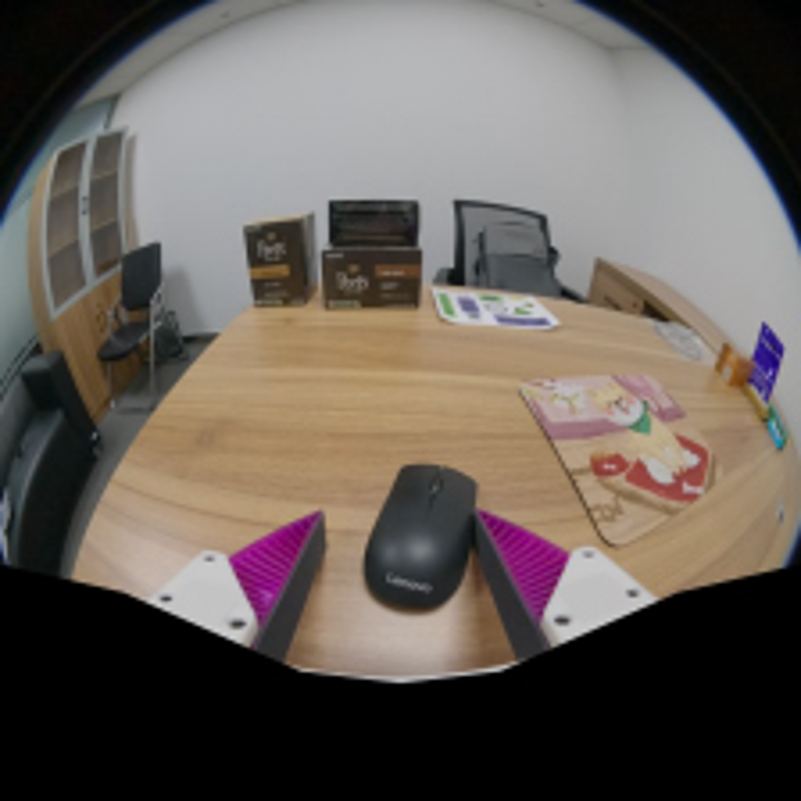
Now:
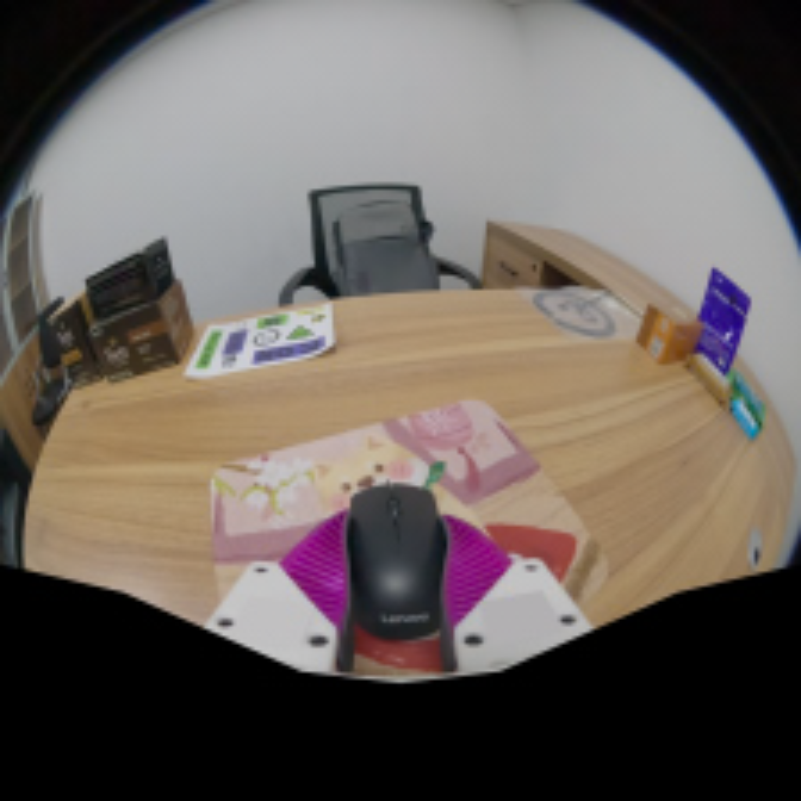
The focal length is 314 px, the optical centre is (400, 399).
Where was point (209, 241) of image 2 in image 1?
hidden
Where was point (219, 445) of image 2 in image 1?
[509, 368]
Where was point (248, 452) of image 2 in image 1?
[536, 376]
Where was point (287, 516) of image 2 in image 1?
[585, 414]
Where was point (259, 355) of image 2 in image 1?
[499, 318]
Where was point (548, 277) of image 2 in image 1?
[647, 314]
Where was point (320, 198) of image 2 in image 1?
[463, 208]
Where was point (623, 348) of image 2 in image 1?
[707, 370]
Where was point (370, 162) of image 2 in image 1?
[497, 184]
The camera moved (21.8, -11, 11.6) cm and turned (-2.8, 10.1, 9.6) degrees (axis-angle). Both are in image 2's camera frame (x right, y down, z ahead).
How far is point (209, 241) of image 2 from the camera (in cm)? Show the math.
In image 1: hidden, so can't triangulate
Depth ~ 116.7 cm
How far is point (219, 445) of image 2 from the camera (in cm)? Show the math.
In image 1: (509, 368)
Lens distortion: too large to triangulate
Depth ~ 24.7 cm
